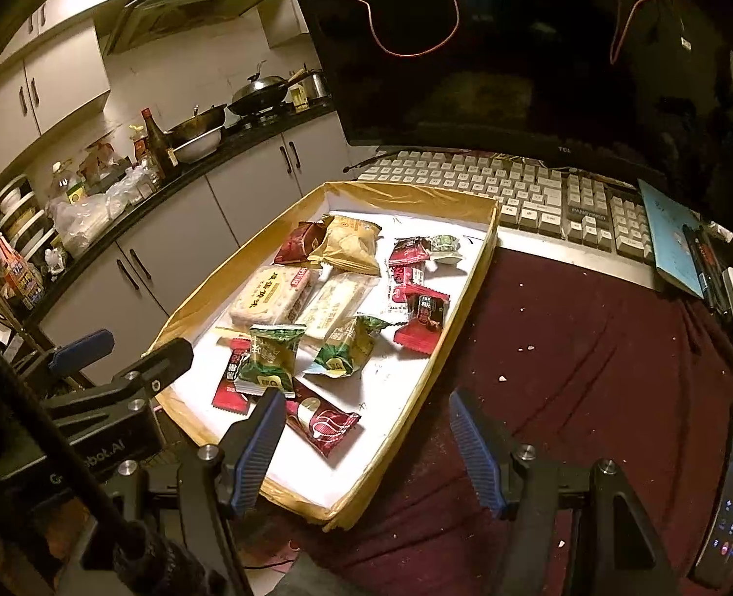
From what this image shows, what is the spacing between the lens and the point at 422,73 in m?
0.328

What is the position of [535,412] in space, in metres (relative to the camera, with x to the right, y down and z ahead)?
(0.111, 0.074, 0.165)

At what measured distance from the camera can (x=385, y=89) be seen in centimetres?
37.5

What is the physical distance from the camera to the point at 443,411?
0.182 m

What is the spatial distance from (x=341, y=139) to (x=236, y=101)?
55.5cm

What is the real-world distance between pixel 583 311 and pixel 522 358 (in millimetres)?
83

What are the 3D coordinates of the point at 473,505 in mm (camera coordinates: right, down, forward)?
(61, 116, 133)

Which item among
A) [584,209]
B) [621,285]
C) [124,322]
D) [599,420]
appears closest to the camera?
[599,420]

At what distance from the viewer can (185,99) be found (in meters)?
1.040

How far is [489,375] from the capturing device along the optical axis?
0.194 meters

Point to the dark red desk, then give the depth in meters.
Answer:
(591, 355), 0.181 meters

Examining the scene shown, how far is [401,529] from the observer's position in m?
0.131

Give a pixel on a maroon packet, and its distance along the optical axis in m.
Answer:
[327,426], 0.171 m

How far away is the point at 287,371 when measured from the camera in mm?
214

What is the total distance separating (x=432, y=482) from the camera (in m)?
0.149

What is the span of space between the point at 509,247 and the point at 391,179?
185mm

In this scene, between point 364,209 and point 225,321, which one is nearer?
point 225,321

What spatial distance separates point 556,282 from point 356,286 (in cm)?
18.8

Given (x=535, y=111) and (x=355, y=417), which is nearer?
(x=355, y=417)
